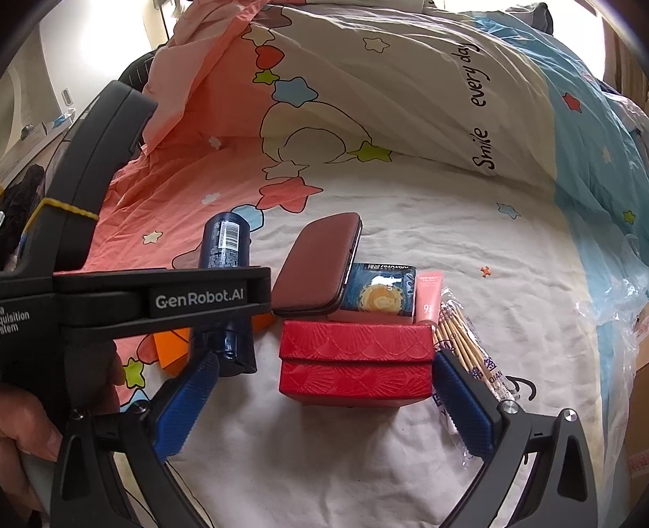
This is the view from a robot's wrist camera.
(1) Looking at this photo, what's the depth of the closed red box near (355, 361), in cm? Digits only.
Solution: 10.2
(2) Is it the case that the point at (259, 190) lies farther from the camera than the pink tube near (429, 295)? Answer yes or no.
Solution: yes
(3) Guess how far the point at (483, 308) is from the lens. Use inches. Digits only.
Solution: 7.1
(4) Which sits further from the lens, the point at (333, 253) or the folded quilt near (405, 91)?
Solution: folded quilt near (405, 91)
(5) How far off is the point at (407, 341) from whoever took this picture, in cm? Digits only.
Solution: 10.4
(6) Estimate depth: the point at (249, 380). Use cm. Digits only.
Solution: 16.3
